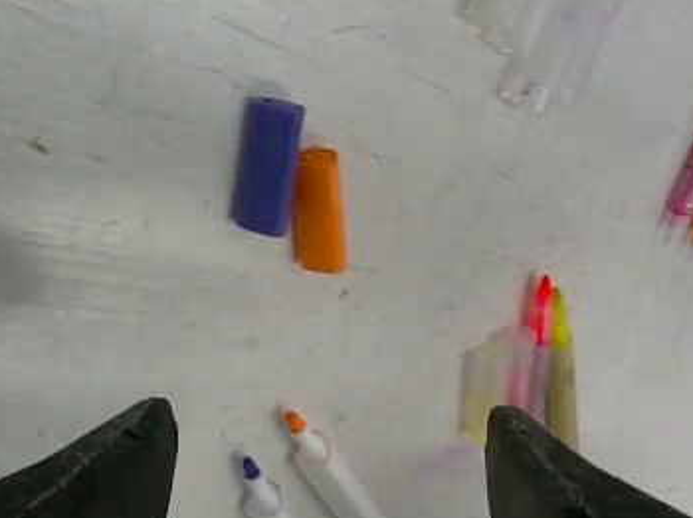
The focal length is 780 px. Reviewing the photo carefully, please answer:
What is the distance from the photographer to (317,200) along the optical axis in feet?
0.63

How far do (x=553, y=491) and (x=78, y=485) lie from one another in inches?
2.44

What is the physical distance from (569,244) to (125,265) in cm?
16.9

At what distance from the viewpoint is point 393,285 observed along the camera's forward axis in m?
0.23

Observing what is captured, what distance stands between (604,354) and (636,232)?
0.189 feet

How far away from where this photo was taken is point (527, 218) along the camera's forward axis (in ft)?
0.86

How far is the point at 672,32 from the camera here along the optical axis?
0.892ft

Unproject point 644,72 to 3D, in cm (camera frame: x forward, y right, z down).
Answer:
(27.1, 10.2, -6.4)

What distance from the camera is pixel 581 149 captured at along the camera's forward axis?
0.868ft

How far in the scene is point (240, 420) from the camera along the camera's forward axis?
21.5cm

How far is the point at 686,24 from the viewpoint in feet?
0.90

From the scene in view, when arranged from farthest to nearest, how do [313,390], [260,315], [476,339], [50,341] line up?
[476,339], [313,390], [260,315], [50,341]

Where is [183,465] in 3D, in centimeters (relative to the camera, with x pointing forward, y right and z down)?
(20.9, -4.5, 5.7)

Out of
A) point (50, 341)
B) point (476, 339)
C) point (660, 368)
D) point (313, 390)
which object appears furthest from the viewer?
point (660, 368)

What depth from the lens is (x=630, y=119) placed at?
0.28 m

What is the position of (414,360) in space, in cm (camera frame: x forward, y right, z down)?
(25.4, 2.2, 3.4)

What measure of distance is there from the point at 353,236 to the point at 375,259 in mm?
12

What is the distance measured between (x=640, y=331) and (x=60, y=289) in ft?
0.86

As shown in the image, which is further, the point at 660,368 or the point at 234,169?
the point at 660,368

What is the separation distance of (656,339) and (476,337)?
0.437 ft

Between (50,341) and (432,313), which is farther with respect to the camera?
(432,313)

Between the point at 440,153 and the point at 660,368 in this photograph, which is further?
the point at 660,368

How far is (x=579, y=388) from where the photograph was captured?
0.33 meters
